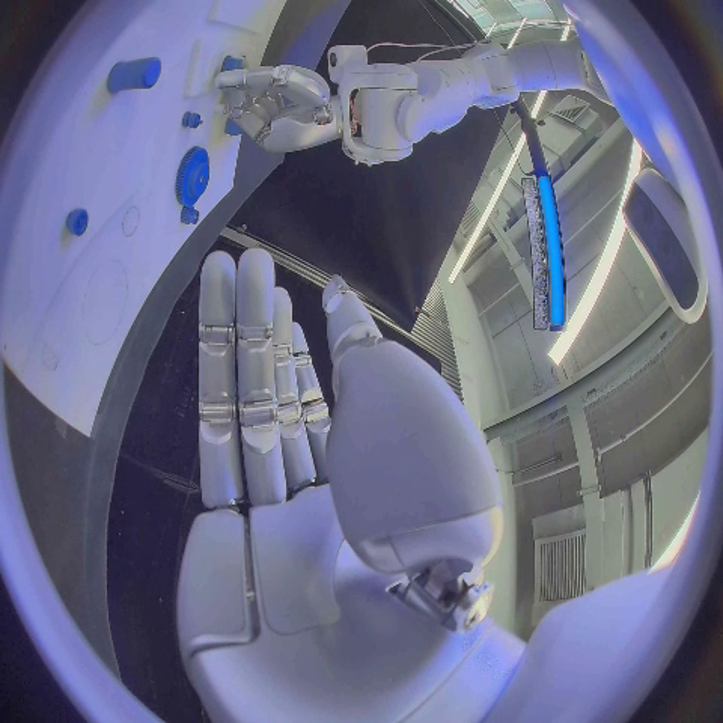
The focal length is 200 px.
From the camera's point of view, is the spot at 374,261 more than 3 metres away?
Nope.
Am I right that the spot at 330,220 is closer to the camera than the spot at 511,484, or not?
Yep.
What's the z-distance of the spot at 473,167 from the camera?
Around 0.977 metres.
